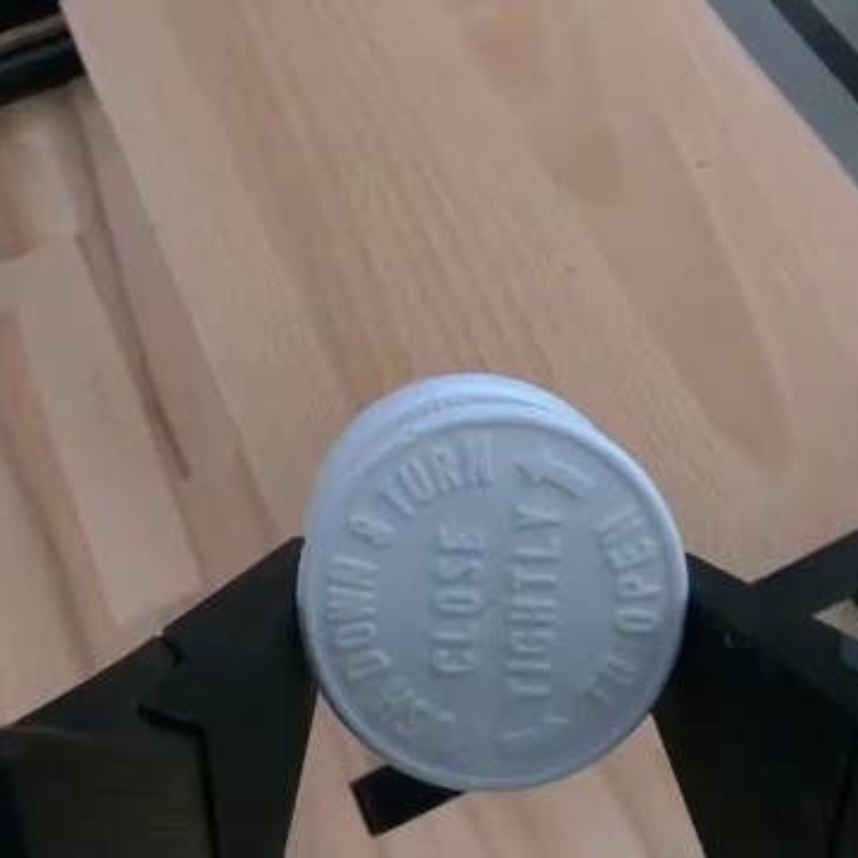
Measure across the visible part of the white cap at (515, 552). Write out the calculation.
Real size ≈ 4.3 cm
Endpoints: (346, 722), (619, 449)
Size in pixels = sqrt((619 - 346)^2 + (722 - 449)^2) = 386 px
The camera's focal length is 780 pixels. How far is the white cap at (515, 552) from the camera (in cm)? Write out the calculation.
Distance = focal length * real size / size in pixels = 780 * 4.3 / 386 = 8.7 cm
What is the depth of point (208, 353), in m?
0.218
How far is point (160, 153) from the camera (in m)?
0.243
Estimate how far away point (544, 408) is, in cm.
8.5
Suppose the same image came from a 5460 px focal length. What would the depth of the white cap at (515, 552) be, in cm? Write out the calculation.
Distance = focal length * real size / size in pixels = 5460 * 4.3 / 386 = 60.8 cm
